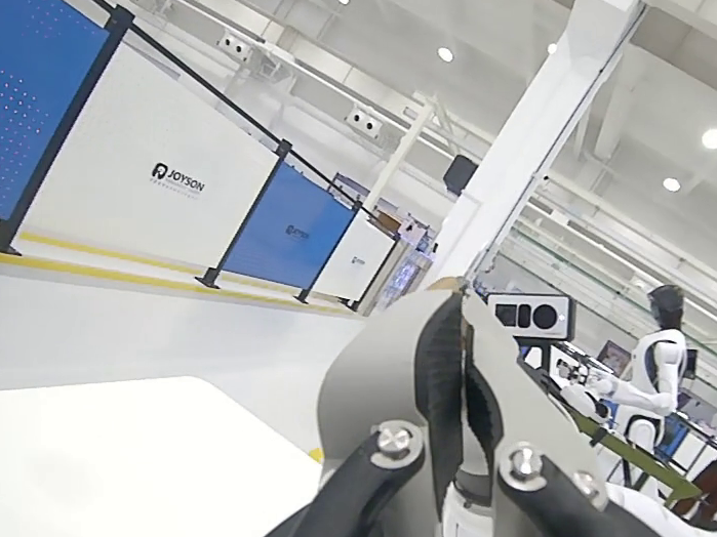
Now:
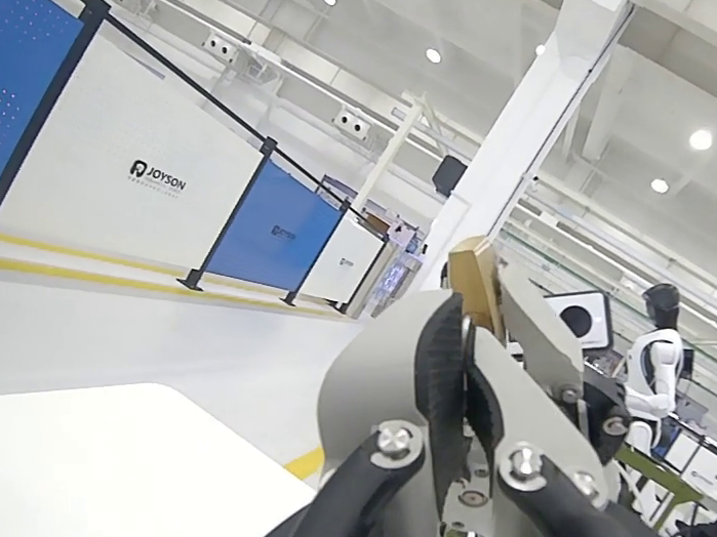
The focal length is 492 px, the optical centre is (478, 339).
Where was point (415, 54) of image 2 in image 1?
[428, 53]
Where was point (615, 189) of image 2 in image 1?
[627, 187]
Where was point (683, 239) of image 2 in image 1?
[694, 238]
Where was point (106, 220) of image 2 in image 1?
[128, 220]
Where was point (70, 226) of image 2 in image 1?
[94, 226]
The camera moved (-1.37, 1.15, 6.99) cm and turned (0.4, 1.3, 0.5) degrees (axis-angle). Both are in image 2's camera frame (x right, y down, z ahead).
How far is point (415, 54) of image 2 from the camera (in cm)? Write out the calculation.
In image 1: (428, 53)
Lens distortion: small
With the camera's turn undone = (428, 53) rotated by (-0.4, -1.3, -0.5) degrees = (414, 57)
Shift in y = 57 - 54 = 3 px, too small to triangulate
Estimated depth ~ 715.1 cm
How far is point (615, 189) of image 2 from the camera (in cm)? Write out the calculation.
In image 1: (627, 187)
Lens distortion: small
With the camera's turn undone = (627, 187) rotated by (-0.4, -1.3, -0.5) degrees = (613, 190)
Shift in x = 613 - 615 = -2 px, too small to triangulate
Estimated depth ~ 735.3 cm
